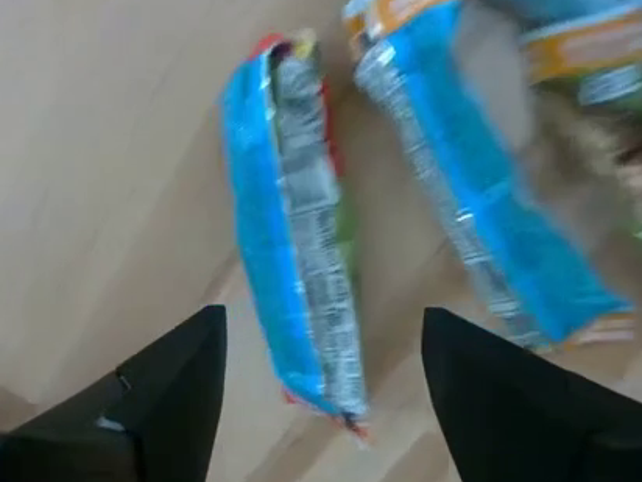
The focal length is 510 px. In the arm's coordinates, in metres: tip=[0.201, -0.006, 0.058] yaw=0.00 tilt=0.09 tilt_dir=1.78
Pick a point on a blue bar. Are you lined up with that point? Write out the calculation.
Blue bar: at (298, 236)
Going straight down, the gripper lands at: (315, 268)
Gap right in the image ≈ -0.005 m
Gap up in the image ≈ 0.009 m
Image right, in the arm's axes = (cos(yaw), sin(yaw)) = (cos(0.00), sin(0.00)) = (1.000, 0.000)
Image up, in the arm's axes = (-sin(yaw), cos(yaw)) = (0.000, 1.000)
Move = gap right × image right + gap up × image up = -0.005 × (1.000, 0.000) + 0.009 × (0.000, 1.000) = (-0.005, 0.009) m
Target = tip + move = (0.201, -0.006) + (-0.005, 0.009) = (0.196, 0.003) m
Length of the move = √((-0.005)² + 0.009²) = 0.010 m
Lined up (within 0.02 m)? 0.010 < 0.02, so yes
